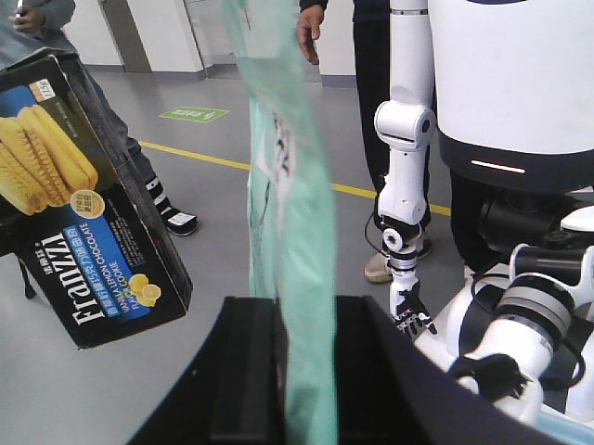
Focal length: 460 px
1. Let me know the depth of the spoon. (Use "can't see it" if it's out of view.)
can't see it
2. Depth to the mint-green pouch, please. (Use "can't see it" if it's out of view.)
82 mm
